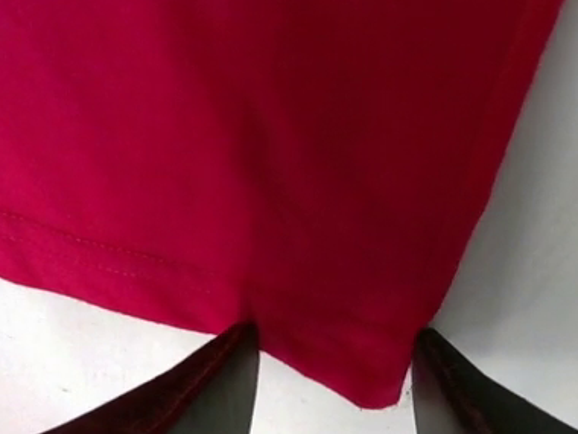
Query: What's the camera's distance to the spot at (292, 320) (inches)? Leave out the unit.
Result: 5.7
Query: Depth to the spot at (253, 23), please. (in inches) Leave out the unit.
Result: 3.9
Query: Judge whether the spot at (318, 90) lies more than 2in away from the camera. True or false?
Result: true
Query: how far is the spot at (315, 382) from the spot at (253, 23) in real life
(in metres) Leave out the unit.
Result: 0.103
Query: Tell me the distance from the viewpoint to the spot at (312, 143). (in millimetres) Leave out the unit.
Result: 111
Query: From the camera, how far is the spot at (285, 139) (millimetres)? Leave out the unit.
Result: 112
